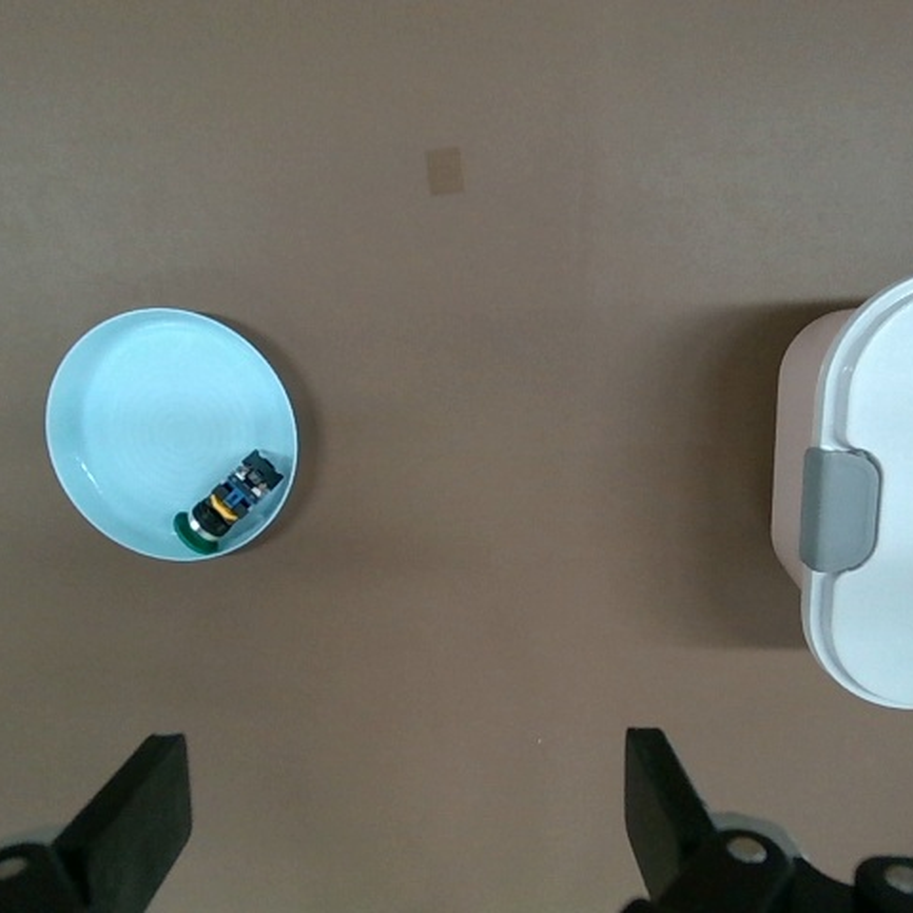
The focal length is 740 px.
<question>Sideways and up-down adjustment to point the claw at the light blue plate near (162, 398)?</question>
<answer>Left by 21 cm, up by 8 cm.</answer>
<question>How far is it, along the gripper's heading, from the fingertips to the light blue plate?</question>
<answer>38 cm.</answer>
